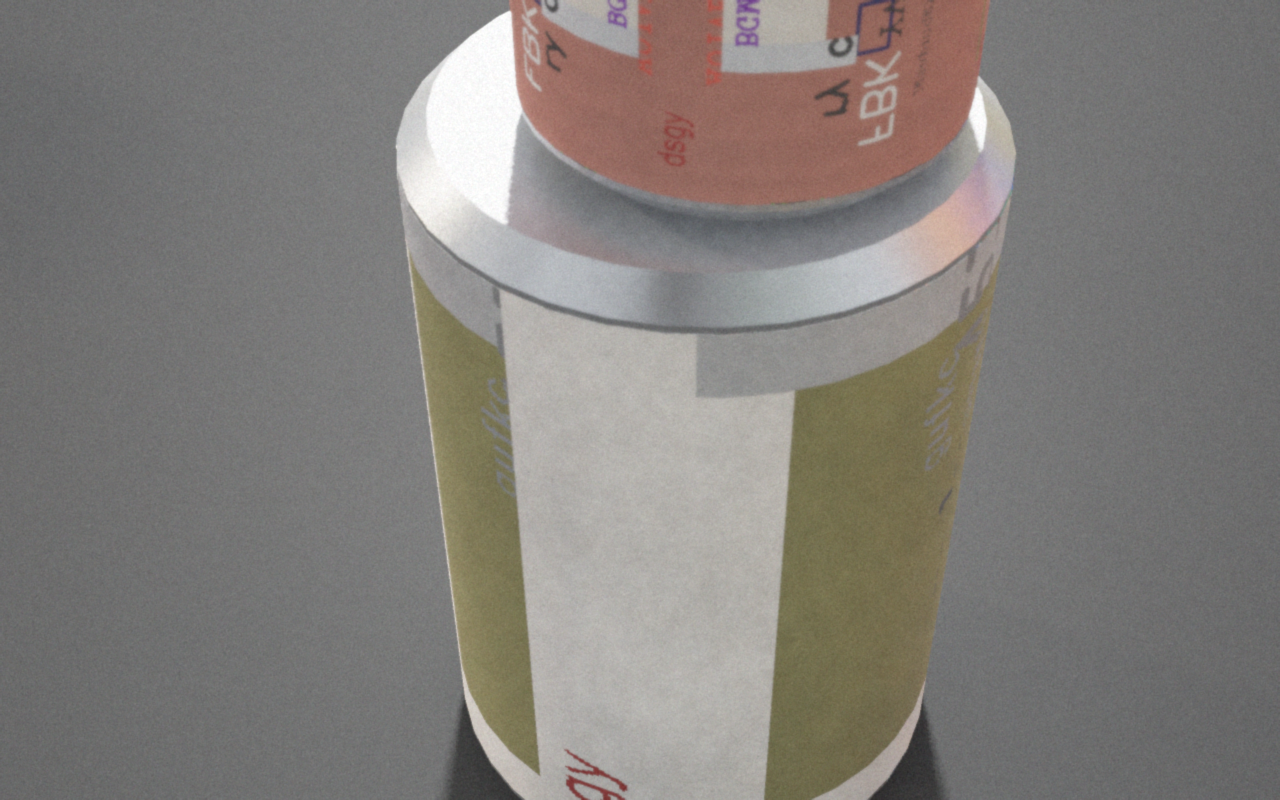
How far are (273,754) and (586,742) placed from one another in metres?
0.061

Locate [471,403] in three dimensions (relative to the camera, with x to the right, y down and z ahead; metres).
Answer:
(-0.020, 0.000, 0.194)

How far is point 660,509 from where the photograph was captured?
189 millimetres

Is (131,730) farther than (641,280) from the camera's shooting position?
Yes

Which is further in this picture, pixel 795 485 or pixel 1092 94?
pixel 1092 94

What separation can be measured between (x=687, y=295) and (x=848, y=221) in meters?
0.021

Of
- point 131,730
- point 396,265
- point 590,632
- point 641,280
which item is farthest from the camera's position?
point 396,265

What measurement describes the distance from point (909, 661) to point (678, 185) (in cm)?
9.1

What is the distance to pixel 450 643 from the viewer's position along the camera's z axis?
0.274 m

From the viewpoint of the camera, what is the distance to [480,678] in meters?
0.237

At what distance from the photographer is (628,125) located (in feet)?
0.551

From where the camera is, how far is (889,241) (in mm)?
174

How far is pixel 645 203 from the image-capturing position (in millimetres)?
179

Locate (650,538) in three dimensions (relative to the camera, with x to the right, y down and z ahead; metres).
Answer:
(0.001, 0.016, 0.192)

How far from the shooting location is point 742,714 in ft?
0.705

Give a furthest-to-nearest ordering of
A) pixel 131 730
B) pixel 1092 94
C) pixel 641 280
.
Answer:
pixel 1092 94
pixel 131 730
pixel 641 280

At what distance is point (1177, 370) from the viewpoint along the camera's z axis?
324 millimetres

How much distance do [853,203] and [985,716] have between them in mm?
115

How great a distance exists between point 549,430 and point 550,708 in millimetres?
54

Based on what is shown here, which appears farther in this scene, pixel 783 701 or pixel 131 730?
pixel 131 730

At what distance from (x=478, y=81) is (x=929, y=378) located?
0.065 meters

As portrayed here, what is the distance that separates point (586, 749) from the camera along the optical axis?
0.225 m

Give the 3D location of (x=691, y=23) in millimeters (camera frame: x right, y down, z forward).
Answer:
(5, -36, 157)
